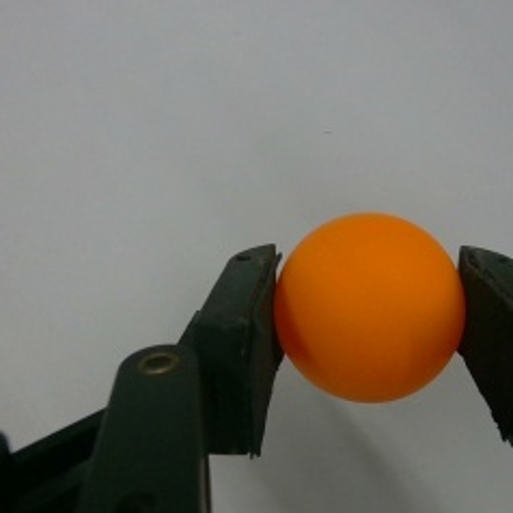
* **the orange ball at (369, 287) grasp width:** 33mm
